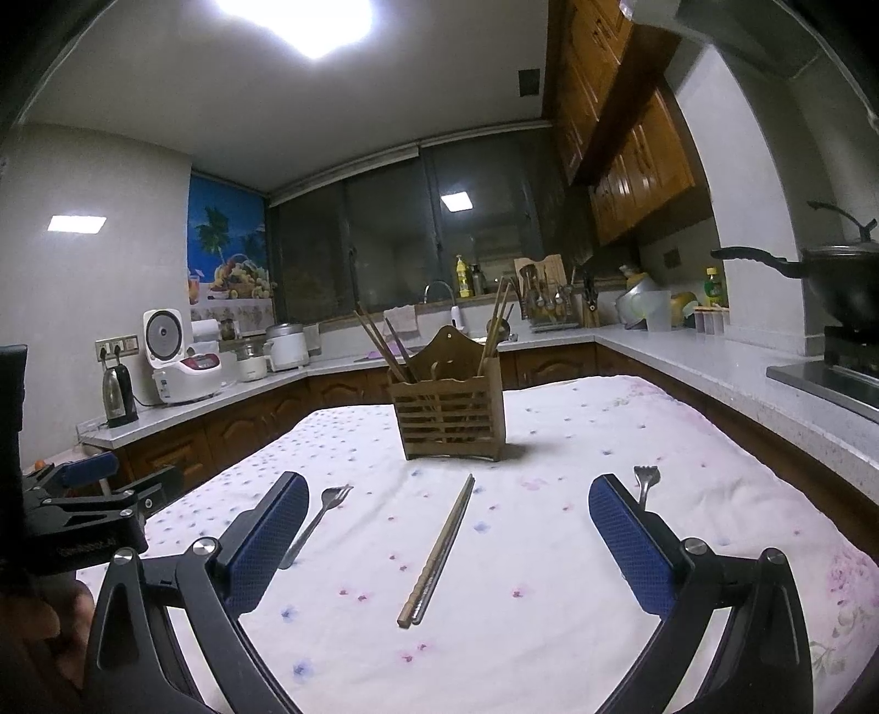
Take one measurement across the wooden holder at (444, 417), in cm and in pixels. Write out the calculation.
Actual span ≈ 18.5 cm
Edge pixels: (440, 330), (451, 455)
Span in pixels = √((451 − 440)² + (455 − 330)²) = 125 px
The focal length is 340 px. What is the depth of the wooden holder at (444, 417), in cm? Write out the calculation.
Depth = focal length × actual span / span in pixels = 340 × 18.5 / 125 = 50.3 cm
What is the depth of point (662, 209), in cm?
95.6
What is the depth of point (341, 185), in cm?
219.1
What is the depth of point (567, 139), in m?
1.508
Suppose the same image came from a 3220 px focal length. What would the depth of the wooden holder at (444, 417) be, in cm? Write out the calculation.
Depth = focal length × actual span / span in pixels = 3220 × 18.5 / 125 = 476.6 cm
